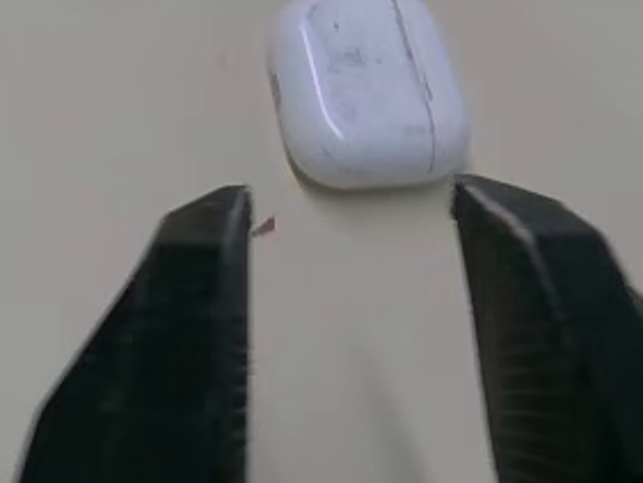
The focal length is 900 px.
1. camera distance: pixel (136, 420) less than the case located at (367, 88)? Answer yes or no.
Yes
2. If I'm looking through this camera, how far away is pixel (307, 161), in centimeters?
19.1 centimeters
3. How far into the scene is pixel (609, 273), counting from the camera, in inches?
2.9 inches
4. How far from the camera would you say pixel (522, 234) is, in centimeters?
7.9 centimeters
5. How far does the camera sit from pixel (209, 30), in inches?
8.5 inches
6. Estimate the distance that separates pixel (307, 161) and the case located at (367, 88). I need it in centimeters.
2.1 centimeters
